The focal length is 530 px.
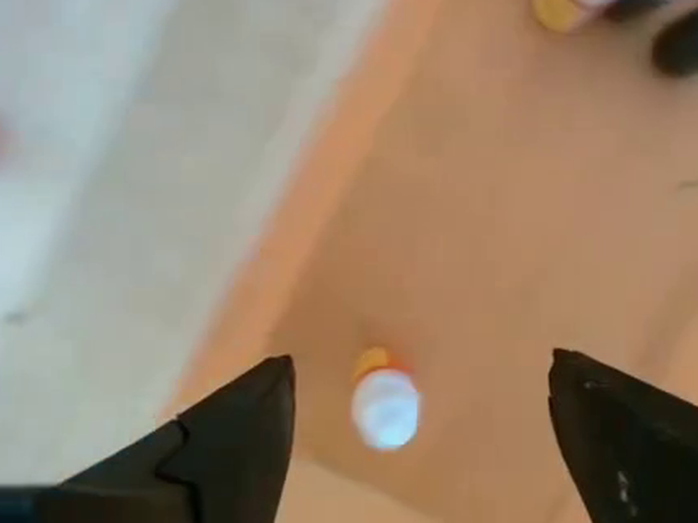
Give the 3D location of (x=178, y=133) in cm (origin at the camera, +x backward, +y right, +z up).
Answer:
(-16.5, -5.2, 3.9)

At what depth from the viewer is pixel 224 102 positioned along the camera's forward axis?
0.538 feet

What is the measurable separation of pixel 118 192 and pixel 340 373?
9.1 cm

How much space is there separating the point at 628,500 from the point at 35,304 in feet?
0.569

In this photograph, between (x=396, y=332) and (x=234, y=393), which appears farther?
(x=396, y=332)

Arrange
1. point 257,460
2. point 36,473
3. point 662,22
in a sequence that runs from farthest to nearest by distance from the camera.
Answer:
1. point 36,473
2. point 662,22
3. point 257,460

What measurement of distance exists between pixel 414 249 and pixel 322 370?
0.050 metres

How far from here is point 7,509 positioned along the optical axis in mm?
35

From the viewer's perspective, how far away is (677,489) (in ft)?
0.212

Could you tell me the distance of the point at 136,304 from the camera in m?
0.172

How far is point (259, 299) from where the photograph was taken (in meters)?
0.172

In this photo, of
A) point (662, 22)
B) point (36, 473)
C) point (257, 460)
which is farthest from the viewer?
point (36, 473)

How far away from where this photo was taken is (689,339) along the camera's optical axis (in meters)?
0.170

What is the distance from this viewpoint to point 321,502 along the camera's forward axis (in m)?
0.180

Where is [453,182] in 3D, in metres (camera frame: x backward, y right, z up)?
(-0.166, 0.033, 0.025)

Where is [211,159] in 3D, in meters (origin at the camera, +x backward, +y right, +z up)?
(-0.166, -0.042, 0.032)

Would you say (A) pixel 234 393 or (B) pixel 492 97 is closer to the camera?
(A) pixel 234 393

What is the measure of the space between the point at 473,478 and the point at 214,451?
0.136 m

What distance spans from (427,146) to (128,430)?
0.444ft

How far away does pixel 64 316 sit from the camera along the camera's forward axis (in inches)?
6.80

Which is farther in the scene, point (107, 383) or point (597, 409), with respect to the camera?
point (107, 383)

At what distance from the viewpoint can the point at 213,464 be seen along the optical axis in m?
0.064

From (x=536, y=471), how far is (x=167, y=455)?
15.0cm
